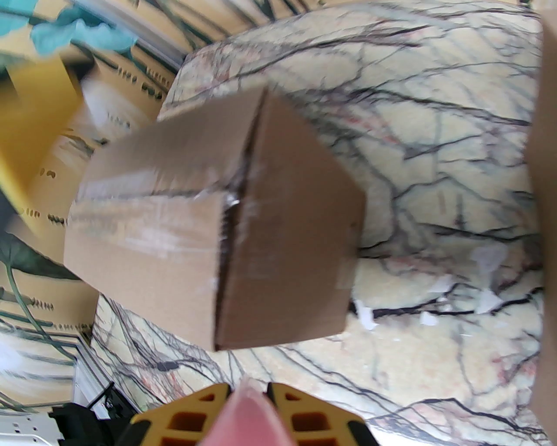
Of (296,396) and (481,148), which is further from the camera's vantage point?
(481,148)

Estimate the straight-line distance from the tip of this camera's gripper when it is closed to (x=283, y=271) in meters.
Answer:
0.065

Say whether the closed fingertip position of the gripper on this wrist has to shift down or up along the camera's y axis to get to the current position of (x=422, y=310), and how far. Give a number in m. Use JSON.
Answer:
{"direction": "down", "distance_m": 0.020}

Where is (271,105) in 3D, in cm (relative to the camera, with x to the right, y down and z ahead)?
(1.0, -5.7, 13.0)

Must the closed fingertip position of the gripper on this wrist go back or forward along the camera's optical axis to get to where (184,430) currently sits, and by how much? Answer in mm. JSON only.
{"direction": "back", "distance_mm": 26}

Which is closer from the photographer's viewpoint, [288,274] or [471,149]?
[288,274]

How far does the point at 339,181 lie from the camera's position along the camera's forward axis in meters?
0.196

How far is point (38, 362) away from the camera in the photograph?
18.78 inches

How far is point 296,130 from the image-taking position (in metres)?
0.148

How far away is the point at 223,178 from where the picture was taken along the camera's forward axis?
123mm

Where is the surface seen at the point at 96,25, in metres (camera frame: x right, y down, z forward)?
(-0.354, -0.461, 0.469)

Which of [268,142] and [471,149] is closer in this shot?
[268,142]

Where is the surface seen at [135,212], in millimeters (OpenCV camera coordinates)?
(-66, -8, 161)

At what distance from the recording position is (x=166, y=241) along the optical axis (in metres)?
0.137

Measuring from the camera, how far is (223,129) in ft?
0.444

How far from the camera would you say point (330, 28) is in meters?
0.345

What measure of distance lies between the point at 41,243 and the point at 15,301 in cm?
14.6

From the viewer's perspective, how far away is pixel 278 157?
137 mm

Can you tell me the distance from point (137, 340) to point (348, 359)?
0.328 meters

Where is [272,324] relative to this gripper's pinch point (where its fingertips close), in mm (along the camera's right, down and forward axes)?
(9, 2, 55)

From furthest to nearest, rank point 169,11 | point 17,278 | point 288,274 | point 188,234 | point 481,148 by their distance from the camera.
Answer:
point 169,11
point 17,278
point 481,148
point 288,274
point 188,234

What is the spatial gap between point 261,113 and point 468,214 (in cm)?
19.5

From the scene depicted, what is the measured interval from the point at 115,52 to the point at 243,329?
677 mm

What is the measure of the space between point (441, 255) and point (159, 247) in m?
0.212

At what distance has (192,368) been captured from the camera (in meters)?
0.329

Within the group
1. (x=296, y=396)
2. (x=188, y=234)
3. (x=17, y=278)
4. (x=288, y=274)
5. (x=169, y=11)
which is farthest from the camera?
(x=169, y=11)

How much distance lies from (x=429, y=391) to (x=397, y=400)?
0.096ft
